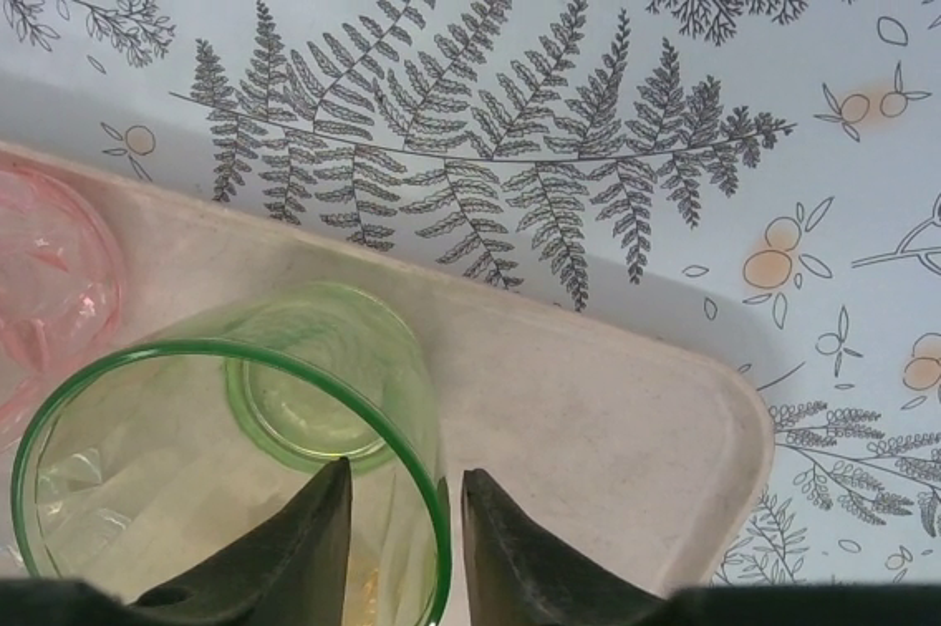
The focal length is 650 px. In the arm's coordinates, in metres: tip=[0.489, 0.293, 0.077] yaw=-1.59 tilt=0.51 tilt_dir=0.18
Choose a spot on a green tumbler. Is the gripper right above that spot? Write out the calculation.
Green tumbler: at (221, 390)
Spot straight below the gripper: (428, 394)
Offset right in the image ≈ -0.063 m
Offset up in the image ≈ 0.001 m
Image right, in the arm's axes = (cos(yaw), sin(yaw)) = (cos(-1.59), sin(-1.59)) = (-0.019, -1.000)
Image up, in the arm's axes = (-sin(yaw), cos(yaw)) = (1.000, -0.019)
Move = offset right × image right + offset up × image up = -0.063 × (-0.019, -1.000) + 0.001 × (1.000, -0.019) = (0.002, 0.063) m
New position = tip + move = (0.489, 0.293) + (0.002, 0.063) = (0.491, 0.356) m
Distance to move = √(0.002² + 0.063²) = 0.063 m
Lined up (within 0.02 m)? 0.063 ≥ 0.02, so no
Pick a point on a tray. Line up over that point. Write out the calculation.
Tray: at (630, 443)
Spot straight below the gripper: (428, 394)
Offset right in the image ≈ 0.062 m
Offset up in the image ≈ -0.015 m
Image right, in the arm's axes = (cos(yaw), sin(yaw)) = (cos(-1.59), sin(-1.59)) = (-0.019, -1.000)
Image up, in the arm's axes = (-sin(yaw), cos(yaw)) = (1.000, -0.019)
Move = offset right × image right + offset up × image up = 0.062 × (-0.019, -1.000) + (-0.015) × (1.000, -0.019) = (-0.016, -0.062) m
New position = tip + move = (0.489, 0.293) + (-0.016, -0.062) = (0.473, 0.231) m
Distance to move = √((-0.016)² + (-0.062)²) = 0.064 m
Lined up before moving (within 0.02 m)? 0.064 ≥ 0.02, so no
